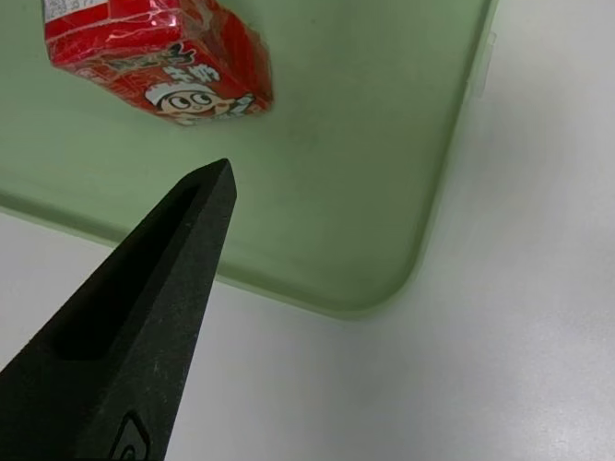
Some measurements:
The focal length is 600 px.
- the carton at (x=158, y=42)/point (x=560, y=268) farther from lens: Point (x=560, y=268)
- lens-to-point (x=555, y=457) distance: 25 centimeters
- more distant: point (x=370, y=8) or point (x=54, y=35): Point (x=370, y=8)
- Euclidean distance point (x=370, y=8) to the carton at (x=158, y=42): 11 centimeters
